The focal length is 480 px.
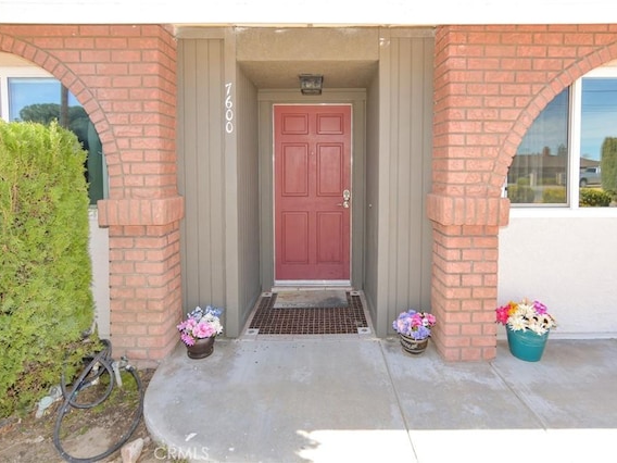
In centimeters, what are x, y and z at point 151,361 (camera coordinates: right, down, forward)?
(-114, 94, 349)

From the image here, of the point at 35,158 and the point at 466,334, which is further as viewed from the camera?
the point at 466,334

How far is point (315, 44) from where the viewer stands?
12.4ft

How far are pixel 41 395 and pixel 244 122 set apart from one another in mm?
2612

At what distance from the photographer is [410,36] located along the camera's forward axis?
373 cm

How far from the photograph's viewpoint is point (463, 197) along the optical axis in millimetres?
3326

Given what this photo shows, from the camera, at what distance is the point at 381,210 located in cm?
388

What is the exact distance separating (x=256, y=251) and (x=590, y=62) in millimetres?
3418

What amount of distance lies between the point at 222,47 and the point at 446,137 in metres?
1.87

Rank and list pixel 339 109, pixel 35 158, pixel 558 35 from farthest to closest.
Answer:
pixel 339 109 > pixel 558 35 > pixel 35 158

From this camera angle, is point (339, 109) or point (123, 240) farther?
point (339, 109)

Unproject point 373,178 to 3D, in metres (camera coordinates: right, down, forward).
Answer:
(0.60, -0.49, 4.44)

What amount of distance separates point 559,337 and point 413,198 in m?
1.68

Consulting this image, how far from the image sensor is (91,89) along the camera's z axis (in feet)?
11.0

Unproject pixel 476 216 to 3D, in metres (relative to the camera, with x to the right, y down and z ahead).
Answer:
(1.17, -0.10, 3.31)

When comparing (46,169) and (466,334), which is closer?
(46,169)

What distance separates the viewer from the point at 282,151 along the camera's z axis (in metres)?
5.41

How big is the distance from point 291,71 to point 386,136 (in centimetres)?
108

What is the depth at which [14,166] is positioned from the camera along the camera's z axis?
2.65 m

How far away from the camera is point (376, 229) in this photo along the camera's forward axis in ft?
13.5

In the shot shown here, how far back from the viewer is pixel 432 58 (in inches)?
147

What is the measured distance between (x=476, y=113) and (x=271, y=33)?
1697 mm

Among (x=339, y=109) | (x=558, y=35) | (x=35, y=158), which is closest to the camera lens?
(x=35, y=158)
